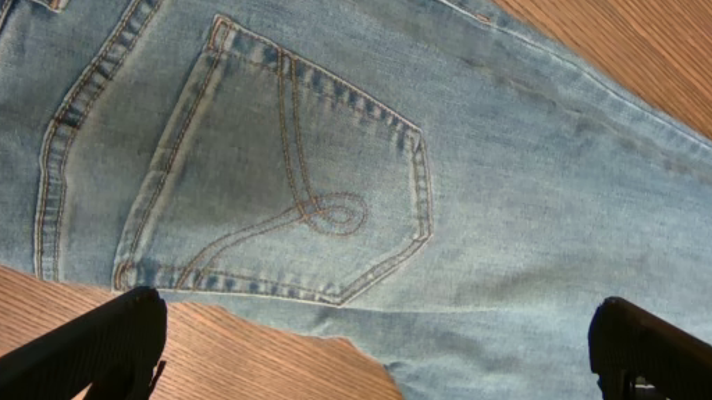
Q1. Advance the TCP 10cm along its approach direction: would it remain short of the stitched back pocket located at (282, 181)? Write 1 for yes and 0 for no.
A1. 1

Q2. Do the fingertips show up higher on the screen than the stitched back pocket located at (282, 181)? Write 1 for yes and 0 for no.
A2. 0.

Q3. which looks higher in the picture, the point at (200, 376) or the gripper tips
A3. The gripper tips are higher in the picture.

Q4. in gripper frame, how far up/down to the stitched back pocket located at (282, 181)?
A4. For the arm to point straight at the stitched back pocket located at (282, 181), its up/down shift in the gripper frame is 5.7cm down.

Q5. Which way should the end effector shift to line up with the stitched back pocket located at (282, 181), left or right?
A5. With the gripper as reference, the stitched back pocket located at (282, 181) sits to the left.

